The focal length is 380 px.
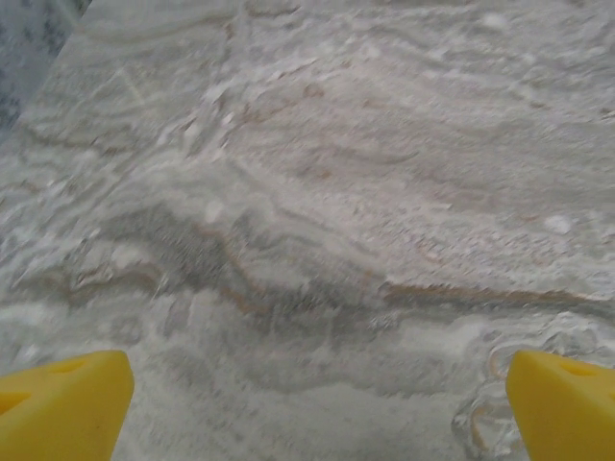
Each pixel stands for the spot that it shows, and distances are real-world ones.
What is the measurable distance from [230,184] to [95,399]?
153 millimetres

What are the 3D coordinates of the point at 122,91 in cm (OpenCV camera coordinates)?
(-13.9, -10.6, 28.4)

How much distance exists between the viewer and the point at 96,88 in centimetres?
29.1

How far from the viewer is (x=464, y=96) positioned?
0.759 ft

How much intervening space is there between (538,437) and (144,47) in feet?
1.172

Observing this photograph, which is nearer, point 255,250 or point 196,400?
point 196,400

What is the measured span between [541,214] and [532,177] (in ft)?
0.077

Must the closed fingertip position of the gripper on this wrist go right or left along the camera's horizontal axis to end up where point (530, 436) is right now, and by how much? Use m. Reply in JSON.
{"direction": "right", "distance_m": 0.049}

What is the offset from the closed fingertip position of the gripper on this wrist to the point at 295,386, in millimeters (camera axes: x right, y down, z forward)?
(-6, 31, 65)

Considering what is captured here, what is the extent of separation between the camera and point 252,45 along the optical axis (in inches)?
11.51

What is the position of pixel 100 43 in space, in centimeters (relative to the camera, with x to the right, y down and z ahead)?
(-18.0, -16.4, 32.7)

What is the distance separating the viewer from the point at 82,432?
0.077 metres

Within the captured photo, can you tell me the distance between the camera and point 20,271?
20.9 cm

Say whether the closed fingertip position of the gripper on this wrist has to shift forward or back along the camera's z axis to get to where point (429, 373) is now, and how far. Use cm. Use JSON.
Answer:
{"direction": "forward", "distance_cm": 6.1}

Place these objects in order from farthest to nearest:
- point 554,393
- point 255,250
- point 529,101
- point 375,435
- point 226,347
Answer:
point 529,101 > point 255,250 > point 226,347 > point 375,435 > point 554,393

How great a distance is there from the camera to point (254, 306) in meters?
0.179

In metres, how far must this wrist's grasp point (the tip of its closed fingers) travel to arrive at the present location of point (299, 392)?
0.072

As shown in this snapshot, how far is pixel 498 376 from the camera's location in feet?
0.490

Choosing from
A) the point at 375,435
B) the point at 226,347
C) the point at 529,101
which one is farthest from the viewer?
the point at 529,101

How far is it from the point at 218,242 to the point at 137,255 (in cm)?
4.5

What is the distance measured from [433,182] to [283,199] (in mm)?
81

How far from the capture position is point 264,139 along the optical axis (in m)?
0.236

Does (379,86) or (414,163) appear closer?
(414,163)

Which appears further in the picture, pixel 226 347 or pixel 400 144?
pixel 400 144

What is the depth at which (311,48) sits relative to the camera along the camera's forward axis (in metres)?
0.279

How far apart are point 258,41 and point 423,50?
0.410ft

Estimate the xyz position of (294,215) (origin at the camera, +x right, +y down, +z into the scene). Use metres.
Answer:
(-0.006, -0.008, 0.203)
